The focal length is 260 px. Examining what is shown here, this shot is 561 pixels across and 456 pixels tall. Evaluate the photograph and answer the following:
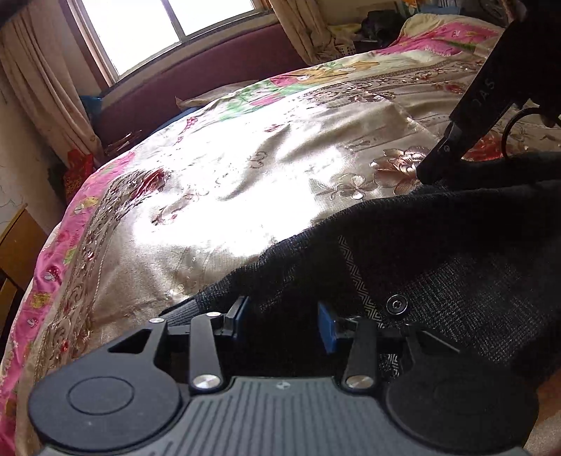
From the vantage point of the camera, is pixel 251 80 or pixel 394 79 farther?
pixel 251 80

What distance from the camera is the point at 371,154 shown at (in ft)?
1.005

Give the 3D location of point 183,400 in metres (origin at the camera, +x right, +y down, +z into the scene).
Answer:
(-0.024, 0.038, 0.052)

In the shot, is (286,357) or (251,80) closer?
(286,357)

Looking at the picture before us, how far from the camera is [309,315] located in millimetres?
147

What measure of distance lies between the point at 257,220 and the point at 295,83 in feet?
2.208

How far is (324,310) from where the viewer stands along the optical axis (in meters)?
0.118

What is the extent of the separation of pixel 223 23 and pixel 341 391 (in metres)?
2.304

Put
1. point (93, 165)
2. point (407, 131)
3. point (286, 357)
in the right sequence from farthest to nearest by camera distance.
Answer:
1. point (93, 165)
2. point (407, 131)
3. point (286, 357)

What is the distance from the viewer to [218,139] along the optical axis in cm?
50.5

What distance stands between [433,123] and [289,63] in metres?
1.703

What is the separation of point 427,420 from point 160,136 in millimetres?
975

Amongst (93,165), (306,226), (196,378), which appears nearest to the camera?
(196,378)

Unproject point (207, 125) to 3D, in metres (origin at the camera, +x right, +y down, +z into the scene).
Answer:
(-0.214, -0.336, 0.673)

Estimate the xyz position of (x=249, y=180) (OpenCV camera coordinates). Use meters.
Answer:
(-0.045, -0.085, 0.346)

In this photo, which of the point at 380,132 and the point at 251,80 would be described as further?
the point at 251,80

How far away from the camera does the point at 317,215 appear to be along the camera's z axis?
0.257 m

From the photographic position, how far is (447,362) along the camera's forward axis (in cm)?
6.0

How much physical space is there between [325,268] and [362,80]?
0.592 meters

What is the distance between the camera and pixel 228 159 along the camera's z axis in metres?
0.400

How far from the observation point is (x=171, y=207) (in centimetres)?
34.6

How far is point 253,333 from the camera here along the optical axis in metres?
0.146

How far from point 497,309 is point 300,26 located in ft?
6.896
